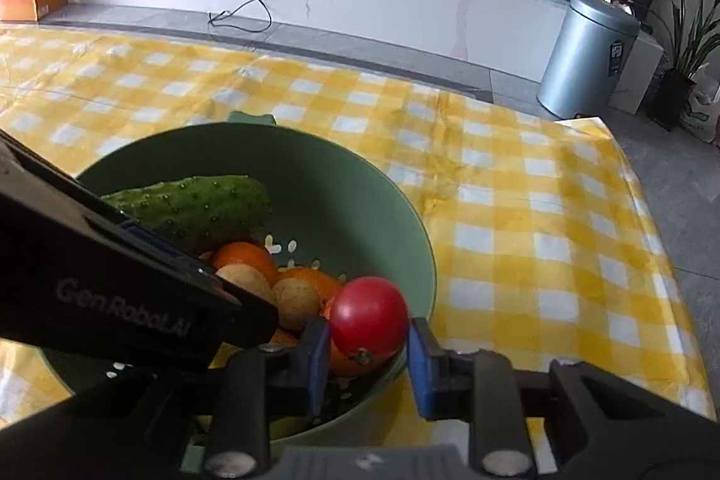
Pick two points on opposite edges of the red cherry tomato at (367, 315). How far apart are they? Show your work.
Physical size: about 2.6 cm
Opposite edges: (364, 277), (372, 358)
Apparent size = sqrt((372 - 364)^2 + (358 - 277)^2) = 81 px
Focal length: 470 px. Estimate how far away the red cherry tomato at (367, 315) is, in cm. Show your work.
Distance = focal length * physical size / apparent size = 470 * 2.6 / 81 = 15.1 cm
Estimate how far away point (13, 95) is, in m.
0.41
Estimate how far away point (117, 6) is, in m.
1.68
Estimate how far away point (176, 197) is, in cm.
21.0
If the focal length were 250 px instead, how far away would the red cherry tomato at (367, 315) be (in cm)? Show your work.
Distance = focal length * physical size / apparent size = 250 * 2.6 / 81 = 8.0 cm
